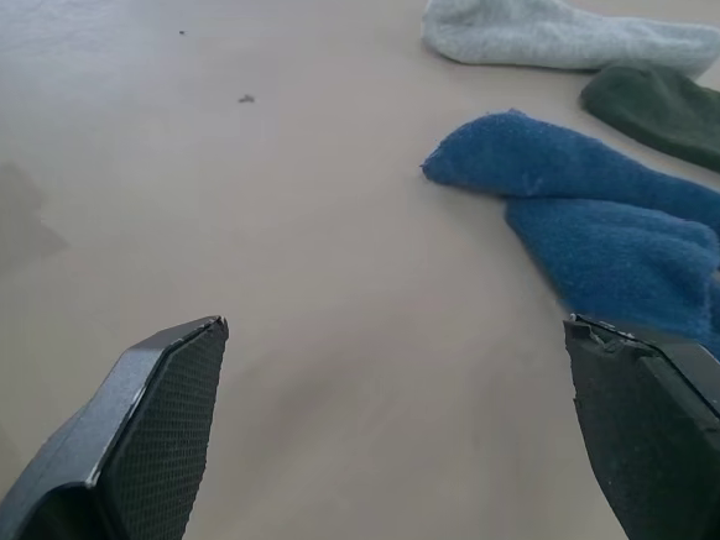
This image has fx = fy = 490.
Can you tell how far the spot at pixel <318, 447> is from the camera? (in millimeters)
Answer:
Somewhere near 142 mm.
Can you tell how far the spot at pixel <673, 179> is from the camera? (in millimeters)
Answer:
Somewhere near 209 mm.
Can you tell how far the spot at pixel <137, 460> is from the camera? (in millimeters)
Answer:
Somewhere near 61 mm.
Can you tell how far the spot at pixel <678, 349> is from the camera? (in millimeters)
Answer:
Somewhere near 74 mm.
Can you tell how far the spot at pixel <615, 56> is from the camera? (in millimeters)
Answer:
Somewhere near 294 mm.
